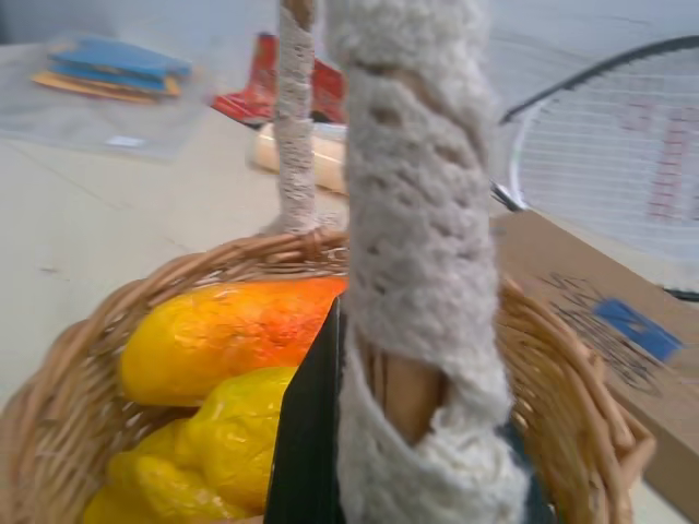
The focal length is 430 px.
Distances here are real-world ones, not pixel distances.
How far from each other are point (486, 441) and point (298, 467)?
2.7 centimetres

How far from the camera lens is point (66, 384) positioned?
150 millimetres

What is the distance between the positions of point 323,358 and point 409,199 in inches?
1.35

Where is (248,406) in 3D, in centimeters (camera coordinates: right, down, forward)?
(-3.3, 5.1, 15.0)

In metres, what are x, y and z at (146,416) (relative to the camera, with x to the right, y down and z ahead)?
(-0.084, 0.067, 0.184)

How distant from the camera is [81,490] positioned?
15.9 cm

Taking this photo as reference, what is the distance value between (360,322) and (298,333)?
0.13 metres

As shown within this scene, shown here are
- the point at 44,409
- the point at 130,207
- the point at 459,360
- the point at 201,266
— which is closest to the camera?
the point at 459,360

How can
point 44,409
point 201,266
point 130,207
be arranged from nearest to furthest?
point 44,409
point 201,266
point 130,207

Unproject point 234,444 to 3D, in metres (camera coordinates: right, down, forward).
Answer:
(-0.037, 0.062, 0.144)

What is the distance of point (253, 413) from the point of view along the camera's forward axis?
0.15 meters

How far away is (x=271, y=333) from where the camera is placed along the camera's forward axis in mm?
177

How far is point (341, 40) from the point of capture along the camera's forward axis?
5.8 centimetres

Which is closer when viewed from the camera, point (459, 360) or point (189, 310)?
point (459, 360)

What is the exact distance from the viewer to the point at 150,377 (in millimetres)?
167

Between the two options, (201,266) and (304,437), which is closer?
(304,437)

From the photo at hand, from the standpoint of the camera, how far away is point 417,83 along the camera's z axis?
0.05 m

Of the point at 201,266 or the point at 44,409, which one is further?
the point at 201,266

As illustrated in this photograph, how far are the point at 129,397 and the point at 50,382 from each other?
0.113 ft

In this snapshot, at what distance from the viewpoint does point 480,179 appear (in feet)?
0.17

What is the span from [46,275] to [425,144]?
0.34 m

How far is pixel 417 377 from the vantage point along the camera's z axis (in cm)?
5.1

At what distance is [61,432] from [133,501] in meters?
0.04
